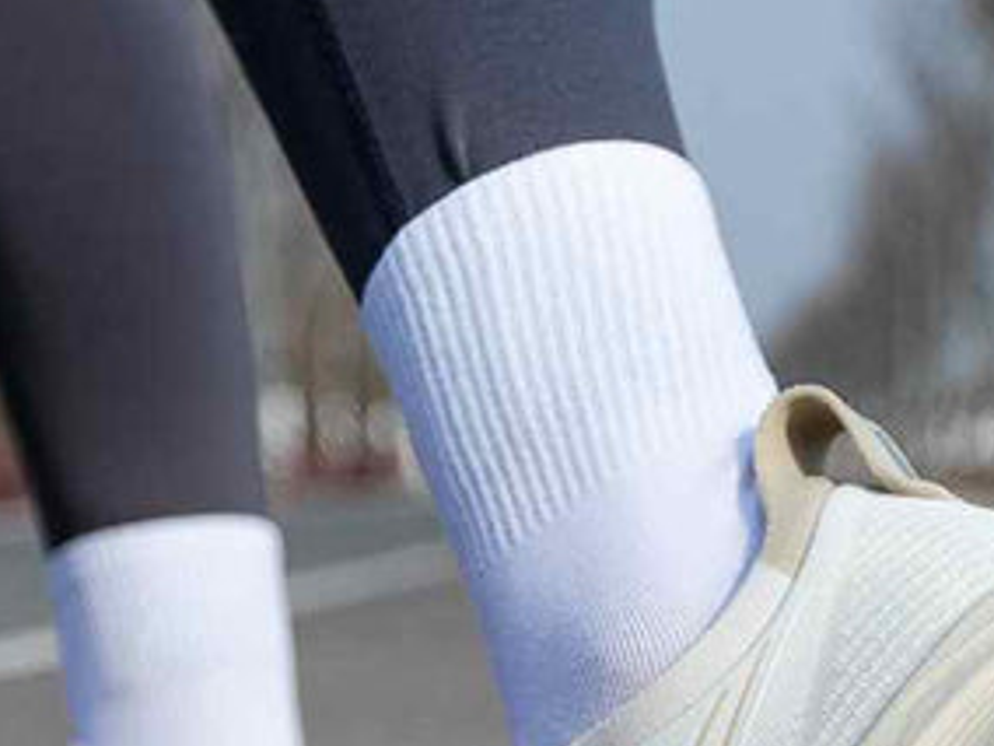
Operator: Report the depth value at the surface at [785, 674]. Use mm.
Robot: 1001
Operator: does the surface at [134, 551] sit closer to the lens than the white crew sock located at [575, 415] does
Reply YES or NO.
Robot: NO
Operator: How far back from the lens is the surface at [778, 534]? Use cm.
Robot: 101.5
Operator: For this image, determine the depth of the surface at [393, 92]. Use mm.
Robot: 1053
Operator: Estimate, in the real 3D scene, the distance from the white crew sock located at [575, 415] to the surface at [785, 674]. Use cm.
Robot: 8.3
